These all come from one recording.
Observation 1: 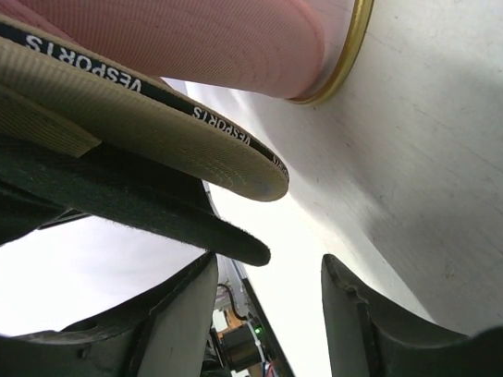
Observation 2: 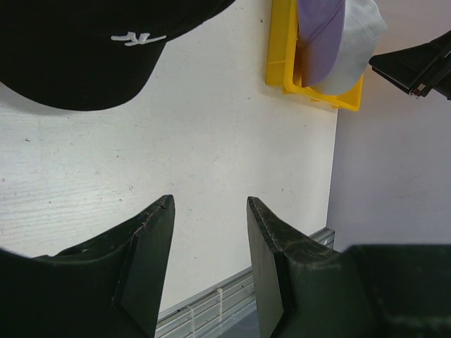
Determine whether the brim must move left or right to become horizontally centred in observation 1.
right
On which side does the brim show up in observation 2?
right
